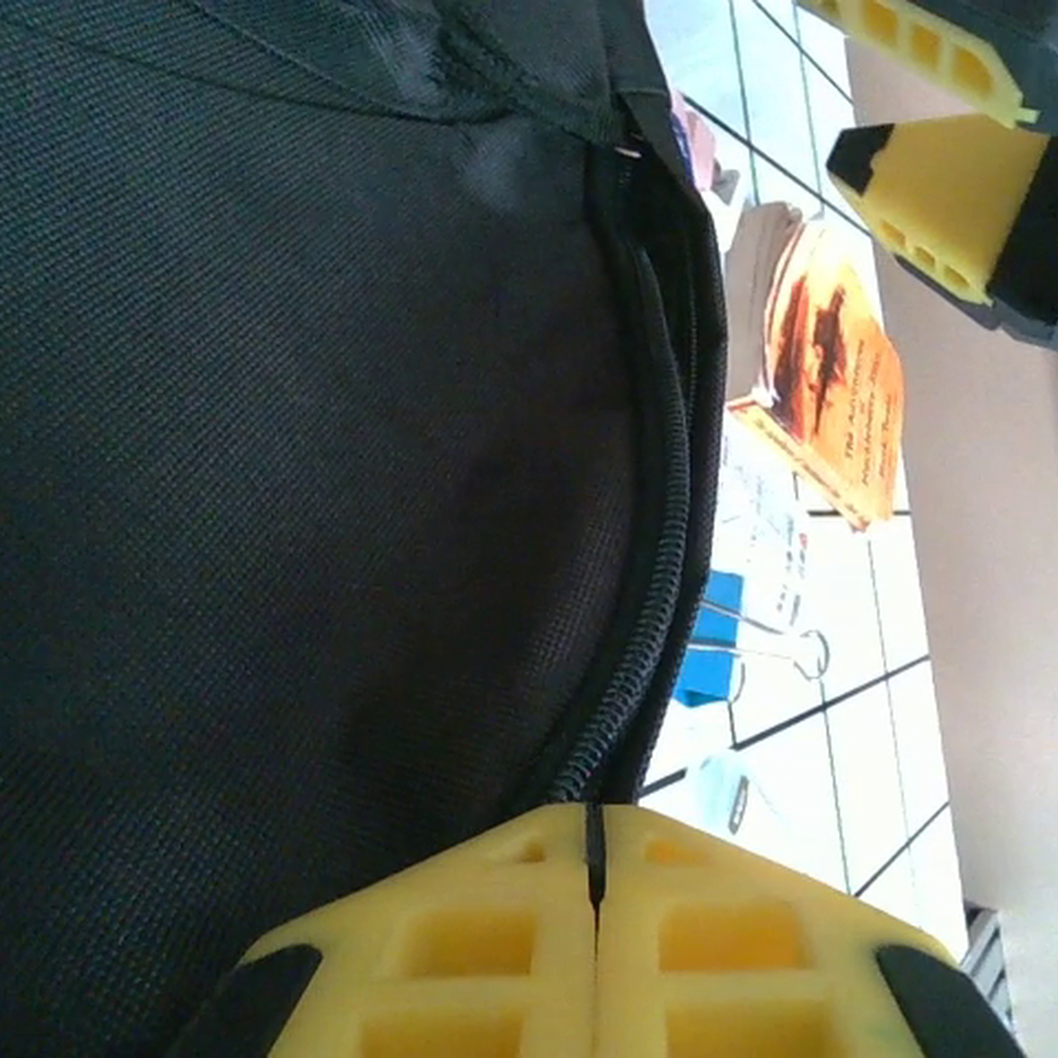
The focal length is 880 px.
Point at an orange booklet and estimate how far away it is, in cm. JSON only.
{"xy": [816, 373], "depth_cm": 44.2}
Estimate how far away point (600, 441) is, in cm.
18.5
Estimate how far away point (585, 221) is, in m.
0.217
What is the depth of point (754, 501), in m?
0.395
